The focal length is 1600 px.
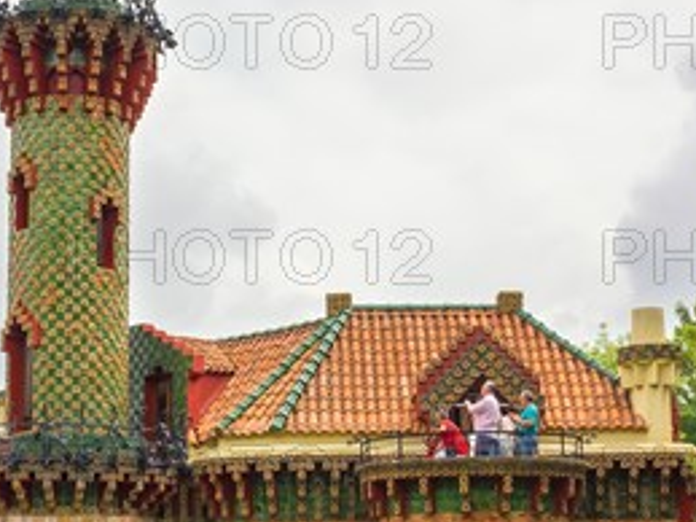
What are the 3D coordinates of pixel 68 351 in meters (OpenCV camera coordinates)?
(-4.76, 1.53, 27.07)

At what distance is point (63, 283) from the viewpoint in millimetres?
27355

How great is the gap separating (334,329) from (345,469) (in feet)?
13.2

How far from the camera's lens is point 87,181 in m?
27.8

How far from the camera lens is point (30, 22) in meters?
27.9

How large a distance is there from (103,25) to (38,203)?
331cm

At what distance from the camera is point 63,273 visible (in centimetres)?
2739

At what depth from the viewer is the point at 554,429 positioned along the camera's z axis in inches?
1099

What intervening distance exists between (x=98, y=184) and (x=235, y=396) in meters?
4.76

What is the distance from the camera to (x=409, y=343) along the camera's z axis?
98.1 feet

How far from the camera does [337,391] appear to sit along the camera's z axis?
28.5 meters

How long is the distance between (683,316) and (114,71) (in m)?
36.1

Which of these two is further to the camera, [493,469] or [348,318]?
[348,318]

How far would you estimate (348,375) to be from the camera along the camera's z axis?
94.8 feet

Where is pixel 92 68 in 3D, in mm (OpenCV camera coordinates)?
(-4465, -3354, 28026)

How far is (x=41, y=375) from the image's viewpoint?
27018 millimetres

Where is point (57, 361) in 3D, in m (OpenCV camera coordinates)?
(-4.93, 1.71, 27.02)

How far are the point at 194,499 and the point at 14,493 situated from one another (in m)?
3.21

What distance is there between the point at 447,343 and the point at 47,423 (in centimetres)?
772

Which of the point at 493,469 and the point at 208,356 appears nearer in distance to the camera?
the point at 493,469
